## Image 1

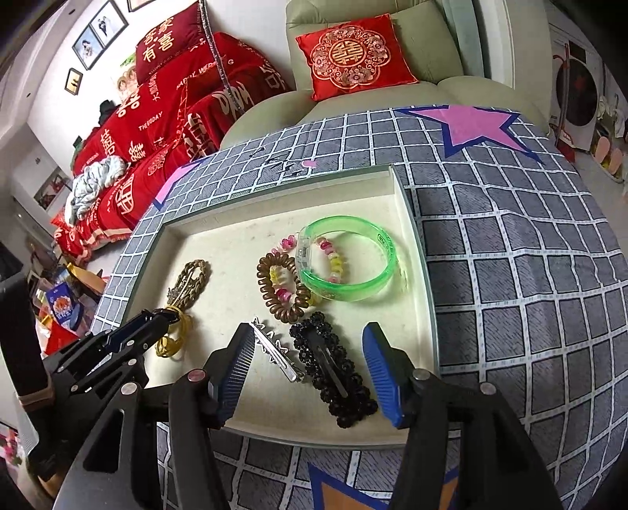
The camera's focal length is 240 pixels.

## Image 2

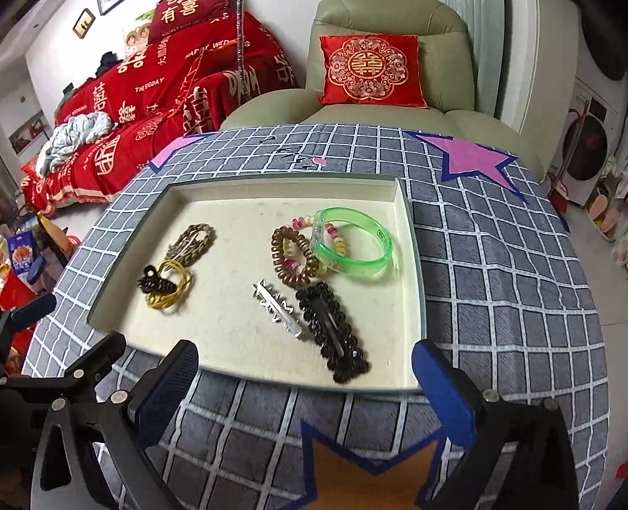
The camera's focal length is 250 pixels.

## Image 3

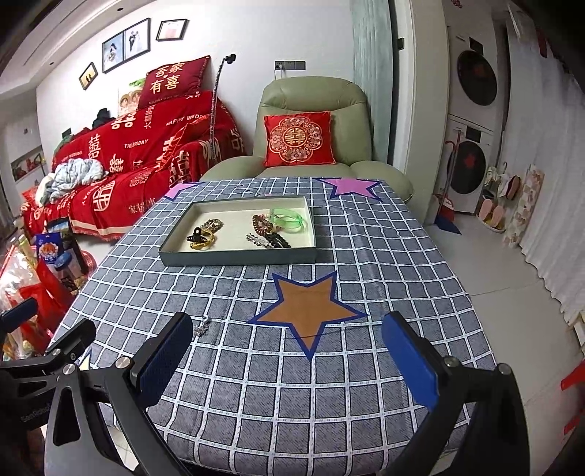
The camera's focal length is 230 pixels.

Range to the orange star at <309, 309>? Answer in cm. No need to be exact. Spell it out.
thirty-one centimetres
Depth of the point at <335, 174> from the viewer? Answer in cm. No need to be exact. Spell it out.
one hundred four centimetres
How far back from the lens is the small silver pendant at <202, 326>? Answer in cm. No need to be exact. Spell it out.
twenty-nine centimetres
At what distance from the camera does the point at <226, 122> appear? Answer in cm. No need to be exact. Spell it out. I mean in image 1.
seventy-six centimetres
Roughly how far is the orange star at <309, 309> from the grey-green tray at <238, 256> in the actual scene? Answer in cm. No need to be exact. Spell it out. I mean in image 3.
fifteen centimetres
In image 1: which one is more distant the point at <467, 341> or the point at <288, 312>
the point at <288, 312>
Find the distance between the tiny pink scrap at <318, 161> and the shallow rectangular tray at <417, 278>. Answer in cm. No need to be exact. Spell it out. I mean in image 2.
twenty-three centimetres
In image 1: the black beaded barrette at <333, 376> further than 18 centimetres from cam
no
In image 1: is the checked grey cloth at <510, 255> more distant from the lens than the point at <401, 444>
yes
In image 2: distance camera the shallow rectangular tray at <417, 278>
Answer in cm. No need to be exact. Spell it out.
eighteen centimetres
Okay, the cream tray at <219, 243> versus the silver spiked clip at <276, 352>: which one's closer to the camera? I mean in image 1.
the silver spiked clip
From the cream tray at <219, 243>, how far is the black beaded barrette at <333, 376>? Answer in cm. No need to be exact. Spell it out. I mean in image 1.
nineteen centimetres
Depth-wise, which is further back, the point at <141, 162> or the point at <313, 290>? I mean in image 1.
the point at <141, 162>
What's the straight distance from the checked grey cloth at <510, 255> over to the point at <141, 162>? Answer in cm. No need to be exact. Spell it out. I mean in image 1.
two hundred centimetres
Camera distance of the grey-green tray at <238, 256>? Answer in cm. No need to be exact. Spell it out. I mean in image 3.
thirty-eight centimetres
